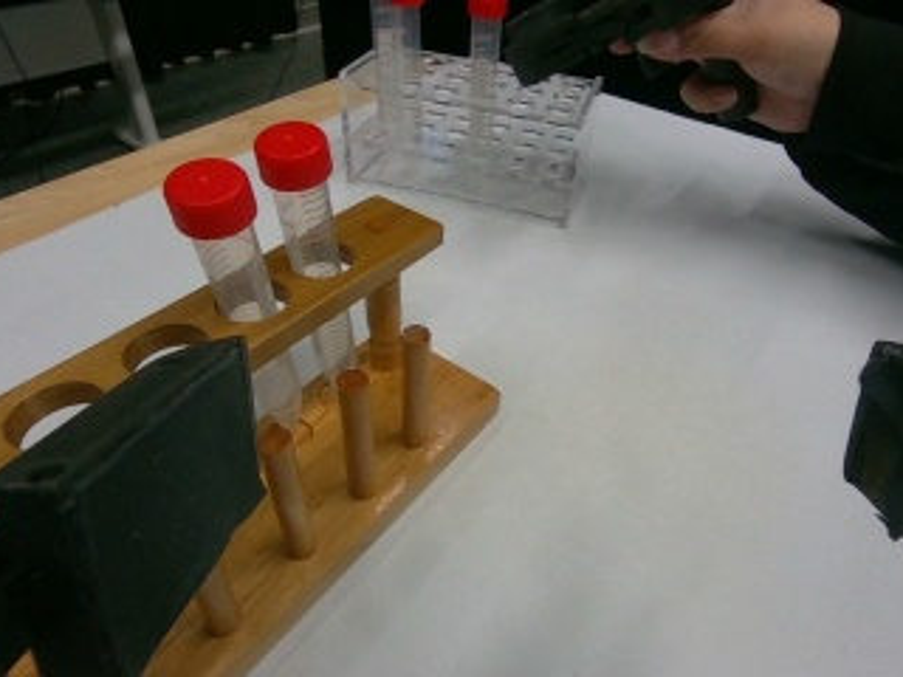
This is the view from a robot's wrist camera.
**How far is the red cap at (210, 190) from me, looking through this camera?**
approx. 15.1 cm

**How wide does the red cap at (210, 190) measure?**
approx. 1.9 cm

